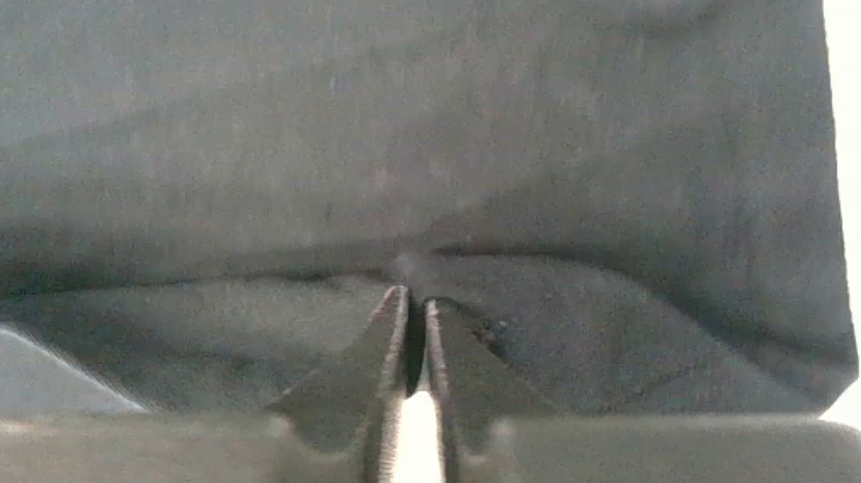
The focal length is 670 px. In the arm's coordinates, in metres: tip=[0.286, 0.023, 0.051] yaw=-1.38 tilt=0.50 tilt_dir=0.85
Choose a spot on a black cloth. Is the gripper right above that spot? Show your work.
Black cloth: pixel (205, 45)
Going straight down, the gripper lands at: (464, 221)
Gap right in the image ≈ -0.075 m
Gap up in the image ≈ 0.043 m
Image right, in the arm's axes = (cos(yaw), sin(yaw)) = (cos(-1.38), sin(-1.38)) = (0.190, -0.982)
Image up, in the arm's axes = (-sin(yaw), cos(yaw)) = (0.982, 0.190)
Move = gap right × image right + gap up × image up = -0.075 × (0.190, -0.982) + 0.043 × (0.982, 0.190) = (0.028, 0.082) m
New position = tip + move = (0.286, 0.023) + (0.028, 0.082) = (0.314, 0.105) m
Length of the move = √(0.028² + 0.082²) = 0.087 m
Lined up (within 0.02 m)? 0.087 ≥ 0.02, so no
